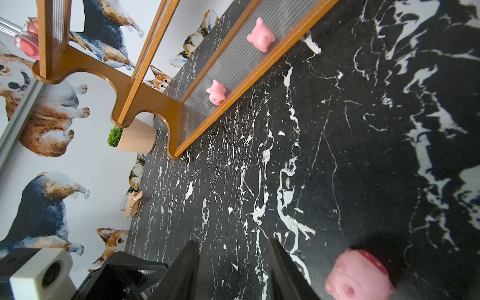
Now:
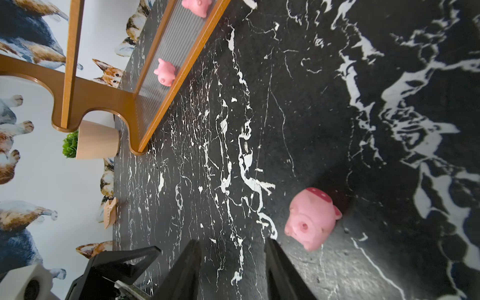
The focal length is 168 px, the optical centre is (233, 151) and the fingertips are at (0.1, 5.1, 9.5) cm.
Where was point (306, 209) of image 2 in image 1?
[356, 273]
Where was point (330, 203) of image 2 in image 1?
[386, 276]
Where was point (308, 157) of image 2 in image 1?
[359, 214]
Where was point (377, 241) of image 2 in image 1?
out of view
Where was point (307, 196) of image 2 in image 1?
[359, 260]
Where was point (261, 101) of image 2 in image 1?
[312, 142]
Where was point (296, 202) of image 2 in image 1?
[344, 261]
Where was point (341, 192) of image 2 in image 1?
[394, 263]
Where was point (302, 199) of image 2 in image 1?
[353, 261]
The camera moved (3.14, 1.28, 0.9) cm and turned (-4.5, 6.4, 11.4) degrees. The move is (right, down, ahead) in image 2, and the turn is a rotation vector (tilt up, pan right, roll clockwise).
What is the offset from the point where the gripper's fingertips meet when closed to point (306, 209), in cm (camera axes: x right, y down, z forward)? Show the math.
In image 1: (356, 273)
Lens distortion: small
With the camera's turn undone = (356, 273) rotated by (4.5, -6.4, -11.4) degrees = (342, 225)
Shift in x = 342 - 306 = 36 px
Pixels from centre = 342 - 233 = 109 px
Depth = (focal length * move right - pixels from centre * move ahead) / shift = (168 * 3.14 - 109 * 0.9) / 36 = (527.52 - 98.1) / 36 = 429.42 / 36 = 11.9 cm
Right of the camera: about 5.2 cm
Down from the camera: about 3.8 cm
Offset = (right, down, depth) - fingertips = (5.2, 3.8, 11.9) - (0.1, 5.1, 9.5) = (5.1, -1.3, 2.4) cm
Between the fingers? no
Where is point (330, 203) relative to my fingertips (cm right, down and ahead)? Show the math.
In image 1: (386, 276)
Lens distortion: small
With the camera's turn undone = (386, 276) rotated by (4.5, -6.4, -11.4) degrees = (366, 221)
Shift in x = 366 - 330 = 36 px
Pixels from centre = 366 - 233 = 133 px
Depth = (focal length * move right - pixels from centre * move ahead) / shift = (168 * 3.14 - 133 * 0.9) / 36 = (527.52 - 119.7) / 36 = 407.82 / 36 = 11.3 cm
Right of the camera: about 6.6 cm
Down from the camera: about 3.3 cm
Offset = (right, down, depth) - fingertips = (6.6, 3.3, 11.3) - (0.1, 5.1, 9.5) = (6.5, -1.8, 1.8) cm
Between the fingers? no
